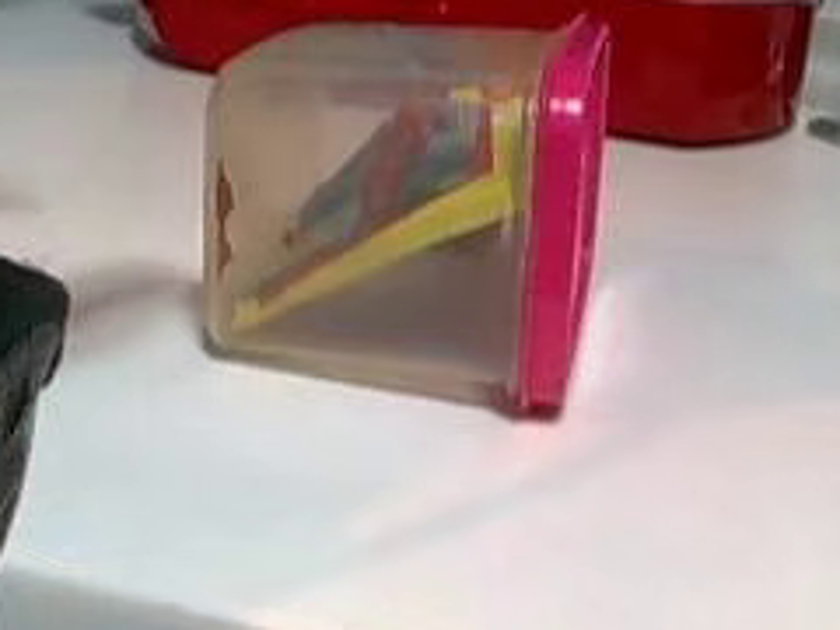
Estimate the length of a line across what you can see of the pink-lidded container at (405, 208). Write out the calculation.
Actual span ≈ 7.5 cm
Endpoints: (204, 195), (595, 221)
Span in the image = √((595 − 204)² + (221 − 195)²) = 392 px
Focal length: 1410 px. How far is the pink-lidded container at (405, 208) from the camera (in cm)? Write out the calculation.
Distance = focal length × actual span / span in the image = 1410 × 7.5 / 392 = 27.0 cm
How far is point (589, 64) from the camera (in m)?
0.252
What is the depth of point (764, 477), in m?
0.251
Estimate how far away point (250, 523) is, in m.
0.216
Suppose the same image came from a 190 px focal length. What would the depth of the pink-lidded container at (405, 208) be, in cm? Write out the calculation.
Distance = focal length × actual span / span in the image = 190 × 7.5 / 392 = 3.6 cm
